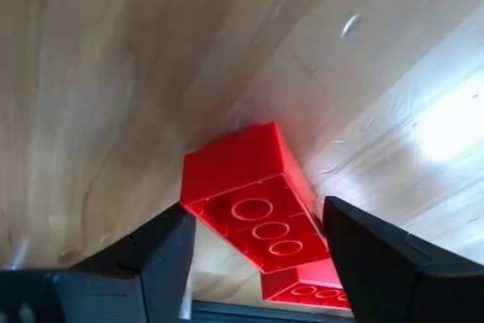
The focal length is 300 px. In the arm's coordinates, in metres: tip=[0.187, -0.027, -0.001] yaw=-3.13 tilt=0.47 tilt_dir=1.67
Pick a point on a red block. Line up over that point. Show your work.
Red block: pixel (251, 208)
Spot straight below the gripper: (264, 209)
Gap right in the picture ≈ -0.005 m
Gap up in the picture ≈ 0.011 m
Picture right, in the arm's axes = (cos(yaw), sin(yaw)) = (cos(-3.13), sin(-3.13)) = (-1.000, -0.012)
Picture up, in the arm's axes = (-sin(yaw), cos(yaw)) = (0.012, -1.000)
Move = gap right · picture right + gap up · picture up = -0.005 · (-1.000, -0.012) + 0.011 · (0.012, -1.000) = (0.005, -0.011) m
New position = tip + move = (0.187, -0.027) + (0.005, -0.011) = (0.192, -0.038) m
Length of the move = √(0.005² + (-0.011)²) = 0.012 m
Already lined up (within 0.02 m)? 0.012 < 0.02, so yes
